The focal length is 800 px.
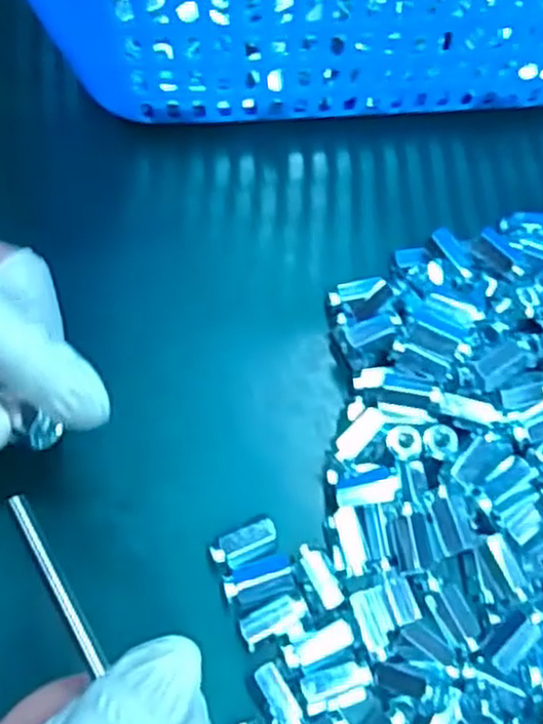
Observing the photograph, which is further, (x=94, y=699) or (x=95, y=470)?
(x=95, y=470)

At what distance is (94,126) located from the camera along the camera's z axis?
0.330 metres

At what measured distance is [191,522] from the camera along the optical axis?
27.1 cm

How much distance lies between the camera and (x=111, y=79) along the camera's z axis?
0.930ft

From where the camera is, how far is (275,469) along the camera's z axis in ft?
0.918

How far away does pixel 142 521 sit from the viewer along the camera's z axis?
27.1 centimetres

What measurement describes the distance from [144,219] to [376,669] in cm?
19.9

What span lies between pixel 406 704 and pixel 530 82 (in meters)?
0.231

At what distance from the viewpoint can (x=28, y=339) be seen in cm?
21.9

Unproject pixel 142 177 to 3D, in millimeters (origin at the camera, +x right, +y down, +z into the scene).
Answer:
(-52, -76, 333)

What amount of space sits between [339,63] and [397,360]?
108 mm

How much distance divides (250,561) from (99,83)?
0.567ft

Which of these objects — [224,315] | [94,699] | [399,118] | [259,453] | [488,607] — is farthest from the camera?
[224,315]

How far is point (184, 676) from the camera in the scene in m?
0.185

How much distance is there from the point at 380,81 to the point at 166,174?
96mm

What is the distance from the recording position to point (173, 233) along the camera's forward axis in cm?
34.6

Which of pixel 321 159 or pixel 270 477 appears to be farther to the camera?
pixel 321 159

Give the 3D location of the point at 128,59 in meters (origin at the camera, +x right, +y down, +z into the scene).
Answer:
(-0.047, -0.101, 0.270)

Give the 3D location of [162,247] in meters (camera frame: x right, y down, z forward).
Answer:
(-0.045, -0.049, 0.348)

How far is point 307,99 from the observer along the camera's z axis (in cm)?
30.8

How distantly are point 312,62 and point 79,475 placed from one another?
6.42 inches

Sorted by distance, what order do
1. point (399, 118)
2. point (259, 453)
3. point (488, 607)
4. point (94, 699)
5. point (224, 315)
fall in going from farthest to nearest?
1. point (224, 315)
2. point (399, 118)
3. point (259, 453)
4. point (488, 607)
5. point (94, 699)
